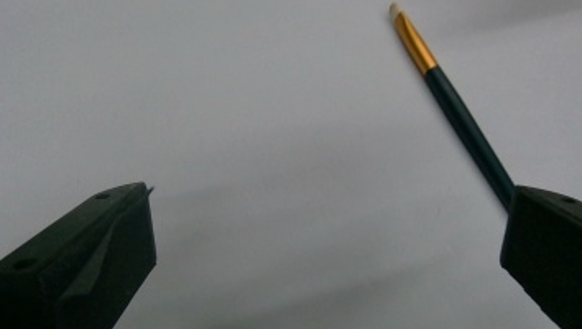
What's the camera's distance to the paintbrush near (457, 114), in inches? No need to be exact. 6 in
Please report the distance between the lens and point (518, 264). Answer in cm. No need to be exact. 9 cm
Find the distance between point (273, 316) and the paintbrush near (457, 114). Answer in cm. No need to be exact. 11 cm
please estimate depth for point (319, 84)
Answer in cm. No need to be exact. 16 cm
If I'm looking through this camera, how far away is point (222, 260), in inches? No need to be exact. 5 in
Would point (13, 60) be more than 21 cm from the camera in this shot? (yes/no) No
